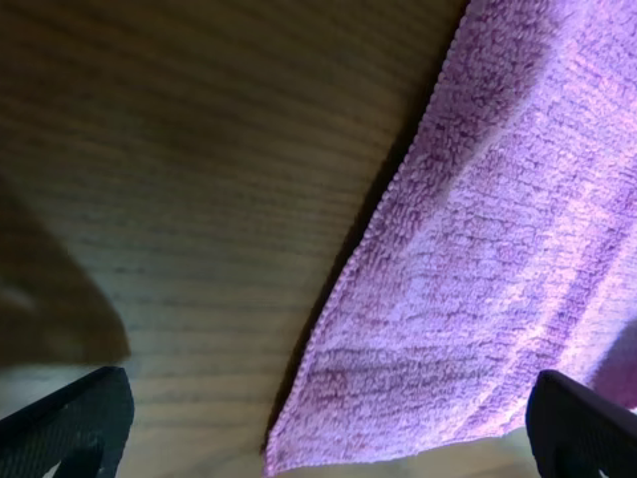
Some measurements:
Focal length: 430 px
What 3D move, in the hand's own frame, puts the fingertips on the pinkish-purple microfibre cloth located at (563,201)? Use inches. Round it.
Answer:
4 inches right; 0 inches up; 3 inches forward
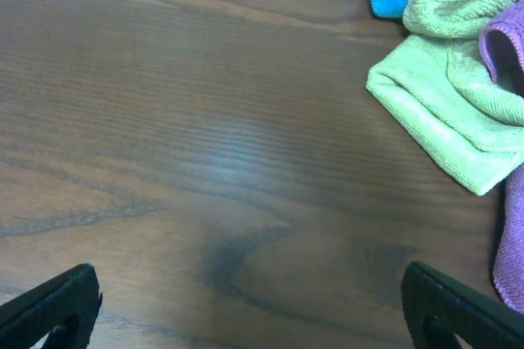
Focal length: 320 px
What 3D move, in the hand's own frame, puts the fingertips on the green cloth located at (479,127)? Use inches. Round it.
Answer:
6 inches right; 1 inch up; 5 inches forward
